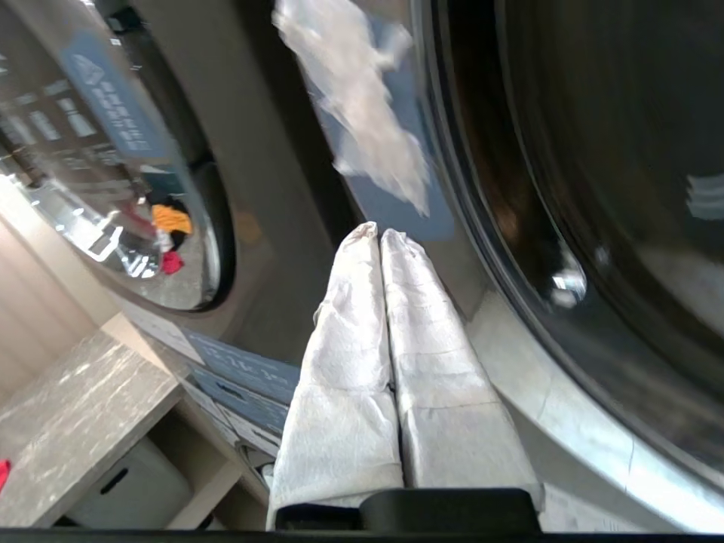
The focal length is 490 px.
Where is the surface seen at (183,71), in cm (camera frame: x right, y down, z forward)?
(-12.2, -13.7, 33.0)

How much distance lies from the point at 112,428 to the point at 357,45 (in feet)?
4.104

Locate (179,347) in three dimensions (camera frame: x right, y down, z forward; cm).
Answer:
(-26.6, 11.0, 70.1)

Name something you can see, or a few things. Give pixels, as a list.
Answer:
- big round chrome-rimmed door [568,362]

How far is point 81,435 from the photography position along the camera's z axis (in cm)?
118.0

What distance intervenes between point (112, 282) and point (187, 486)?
37.80 inches

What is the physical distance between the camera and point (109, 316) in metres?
1.533

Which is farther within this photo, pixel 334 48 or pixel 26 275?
pixel 26 275

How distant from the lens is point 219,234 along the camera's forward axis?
16.64 inches

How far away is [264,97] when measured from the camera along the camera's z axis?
1.076 ft

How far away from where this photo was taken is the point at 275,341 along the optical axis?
50.7cm

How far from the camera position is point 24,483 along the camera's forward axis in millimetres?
1104

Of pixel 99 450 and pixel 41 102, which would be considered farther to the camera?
pixel 99 450

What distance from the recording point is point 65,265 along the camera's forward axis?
1424mm

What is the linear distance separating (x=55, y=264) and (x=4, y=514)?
688 millimetres

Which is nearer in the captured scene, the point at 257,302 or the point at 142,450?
the point at 257,302

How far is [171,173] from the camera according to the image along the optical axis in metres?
0.392
